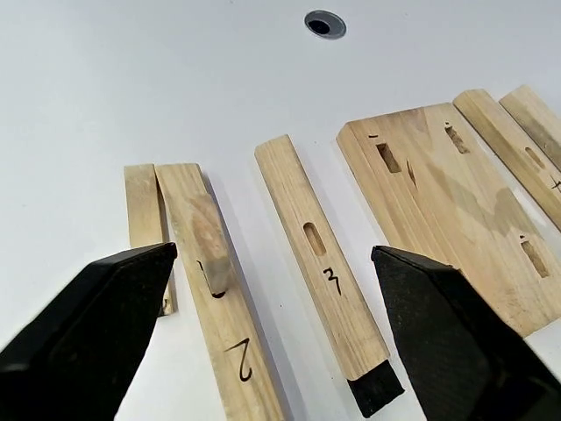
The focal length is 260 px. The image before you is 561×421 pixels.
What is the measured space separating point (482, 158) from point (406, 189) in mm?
106

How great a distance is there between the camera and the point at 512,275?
234 millimetres

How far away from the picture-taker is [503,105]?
35.9 cm

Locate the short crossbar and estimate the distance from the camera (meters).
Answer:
[210, 240], 0.197 meters

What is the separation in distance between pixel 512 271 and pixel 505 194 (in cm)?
8.3

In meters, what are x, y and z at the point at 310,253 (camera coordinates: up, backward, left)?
(-0.019, -0.211, -0.024)

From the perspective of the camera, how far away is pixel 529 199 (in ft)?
1.00

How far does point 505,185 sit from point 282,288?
252 millimetres

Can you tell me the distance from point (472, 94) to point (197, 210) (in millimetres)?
359

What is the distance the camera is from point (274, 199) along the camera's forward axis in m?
0.24

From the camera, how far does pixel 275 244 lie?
23.9cm

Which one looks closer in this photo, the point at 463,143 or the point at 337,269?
the point at 337,269

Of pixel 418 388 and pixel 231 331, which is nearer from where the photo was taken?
pixel 418 388

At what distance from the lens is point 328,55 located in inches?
13.43

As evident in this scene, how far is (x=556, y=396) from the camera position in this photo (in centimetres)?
4.3

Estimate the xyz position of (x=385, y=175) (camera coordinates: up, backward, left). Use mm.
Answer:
(52, -256, -101)

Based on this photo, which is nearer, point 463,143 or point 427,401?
point 427,401

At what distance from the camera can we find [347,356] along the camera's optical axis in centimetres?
17.8
